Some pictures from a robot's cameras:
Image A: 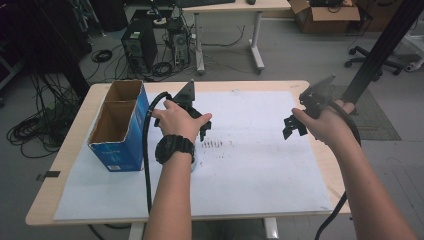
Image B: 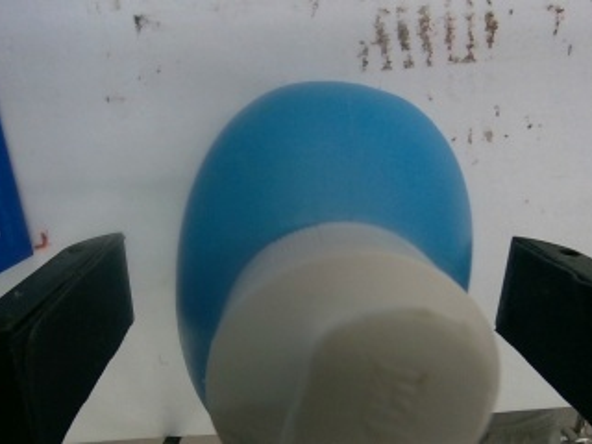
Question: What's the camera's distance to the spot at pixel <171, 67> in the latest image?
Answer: around 206 millimetres

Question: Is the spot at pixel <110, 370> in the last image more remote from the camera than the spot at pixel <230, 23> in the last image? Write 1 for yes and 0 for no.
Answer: 1

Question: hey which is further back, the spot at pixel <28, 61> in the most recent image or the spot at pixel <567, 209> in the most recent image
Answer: the spot at pixel <567, 209> in the most recent image

